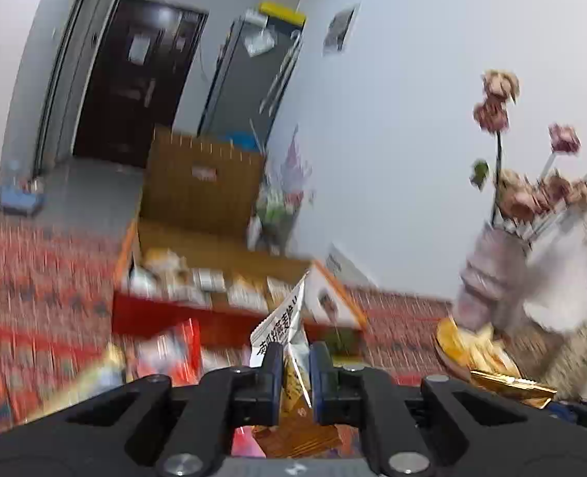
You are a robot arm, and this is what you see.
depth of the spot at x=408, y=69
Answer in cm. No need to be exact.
147 cm
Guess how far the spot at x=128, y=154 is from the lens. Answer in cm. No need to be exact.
438 cm
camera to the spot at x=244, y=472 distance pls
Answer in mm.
56 mm
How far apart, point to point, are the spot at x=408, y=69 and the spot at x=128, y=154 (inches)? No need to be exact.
152 in
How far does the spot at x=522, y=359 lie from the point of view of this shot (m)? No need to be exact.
0.66 m
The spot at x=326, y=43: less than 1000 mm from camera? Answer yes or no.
no
